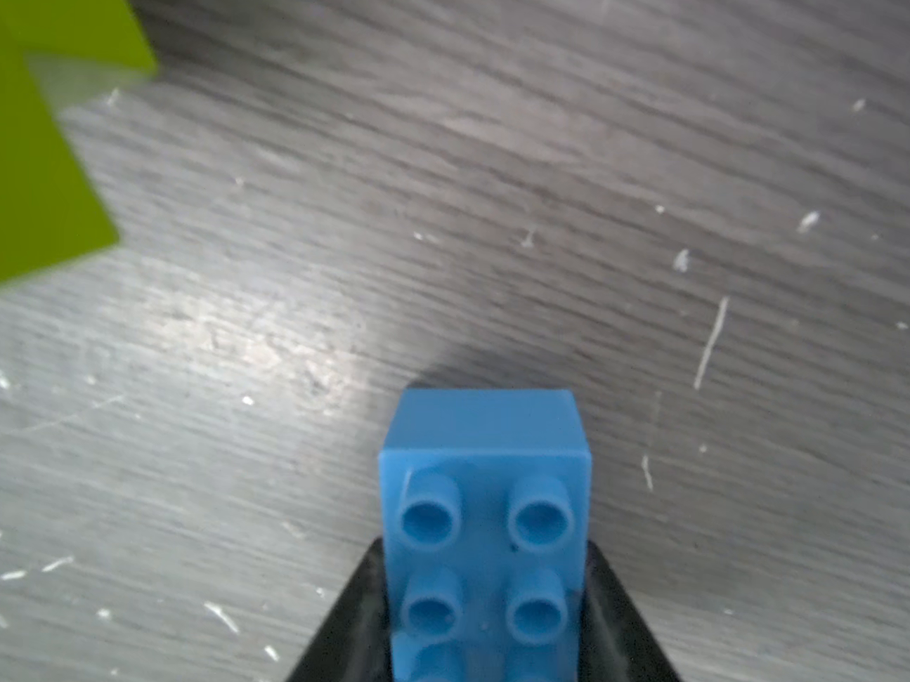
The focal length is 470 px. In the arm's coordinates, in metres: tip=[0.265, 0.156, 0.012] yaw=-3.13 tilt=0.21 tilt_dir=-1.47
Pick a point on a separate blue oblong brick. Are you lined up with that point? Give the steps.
Separate blue oblong brick: at (482, 431)
Spot straight below the gripper: (533, 565)
Offset right in the picture ≈ -0.010 m
Offset up in the picture ≈ 0.034 m
Picture right, in the arm's axes = (cos(yaw), sin(yaw)) = (cos(-3.13), sin(-3.13)) = (-1.000, -0.012)
Picture up, in the arm's axes = (-sin(yaw), cos(yaw)) = (0.012, -1.000)
Move = offset right · picture right + offset up · picture up = -0.010 · (-1.000, -0.012) + 0.034 · (0.012, -1.000) = (0.010, -0.034) m
New position = tip + move = (0.265, 0.156) + (0.010, -0.034) = (0.275, 0.122) m
Length of the move = √(0.010² + (-0.034)²) = 0.035 m
Lined up (within 0.02 m)? 0.035 ≥ 0.02, so no
